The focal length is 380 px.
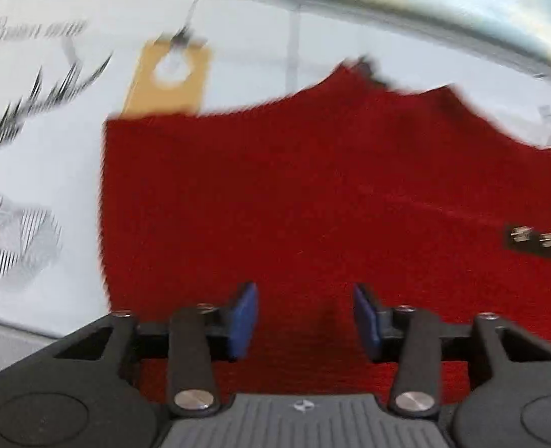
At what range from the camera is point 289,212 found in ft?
0.76

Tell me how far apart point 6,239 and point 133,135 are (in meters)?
0.12

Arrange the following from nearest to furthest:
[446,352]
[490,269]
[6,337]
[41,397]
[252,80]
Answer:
[41,397] → [446,352] → [6,337] → [490,269] → [252,80]

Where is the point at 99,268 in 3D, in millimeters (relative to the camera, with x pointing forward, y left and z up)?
(217, 110, -28)

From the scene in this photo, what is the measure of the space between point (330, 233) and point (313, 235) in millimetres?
12

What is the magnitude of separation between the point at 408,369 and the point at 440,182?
0.22 m

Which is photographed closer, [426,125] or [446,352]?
[446,352]

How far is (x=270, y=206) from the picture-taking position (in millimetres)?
231

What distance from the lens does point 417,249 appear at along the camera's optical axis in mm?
239

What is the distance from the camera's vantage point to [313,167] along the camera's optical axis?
24.7 centimetres

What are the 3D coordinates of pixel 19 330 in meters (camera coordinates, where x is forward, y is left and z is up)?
(0.193, 0.165, -0.070)

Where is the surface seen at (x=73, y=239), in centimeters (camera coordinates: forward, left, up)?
(21.9, 13.1, -1.2)

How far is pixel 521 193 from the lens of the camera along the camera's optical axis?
0.27 m

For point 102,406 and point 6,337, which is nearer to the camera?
point 102,406

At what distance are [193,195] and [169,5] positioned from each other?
0.651ft

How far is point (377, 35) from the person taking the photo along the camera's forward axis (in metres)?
0.33

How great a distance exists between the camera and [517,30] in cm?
37.0

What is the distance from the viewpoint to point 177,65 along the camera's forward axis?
0.897 ft

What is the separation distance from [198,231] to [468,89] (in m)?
0.29

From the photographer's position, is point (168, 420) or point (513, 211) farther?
point (513, 211)

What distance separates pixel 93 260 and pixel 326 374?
6.09 inches

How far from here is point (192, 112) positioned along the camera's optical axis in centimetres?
26.2

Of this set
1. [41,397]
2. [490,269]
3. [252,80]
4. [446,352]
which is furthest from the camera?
[252,80]
